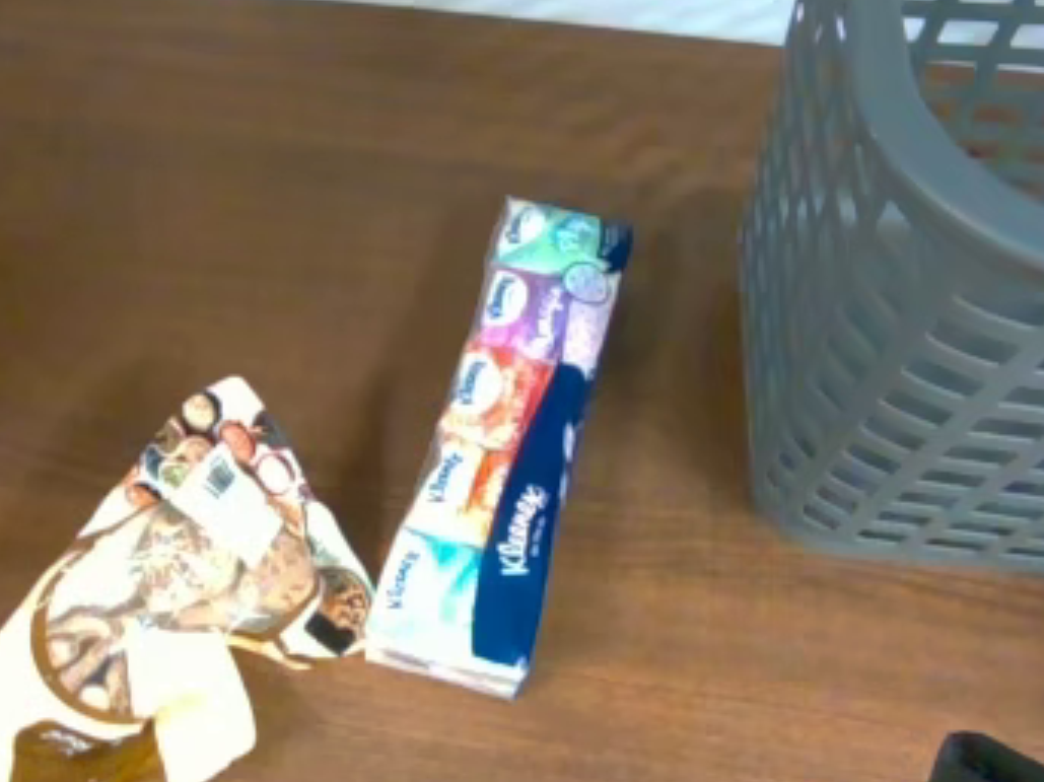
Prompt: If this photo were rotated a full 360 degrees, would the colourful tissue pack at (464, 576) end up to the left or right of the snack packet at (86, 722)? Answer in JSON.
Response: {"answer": "right"}

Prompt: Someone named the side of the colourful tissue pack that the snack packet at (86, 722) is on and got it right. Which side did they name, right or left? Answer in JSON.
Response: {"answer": "left"}

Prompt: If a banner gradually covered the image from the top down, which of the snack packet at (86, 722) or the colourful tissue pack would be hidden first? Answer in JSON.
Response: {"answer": "the colourful tissue pack"}

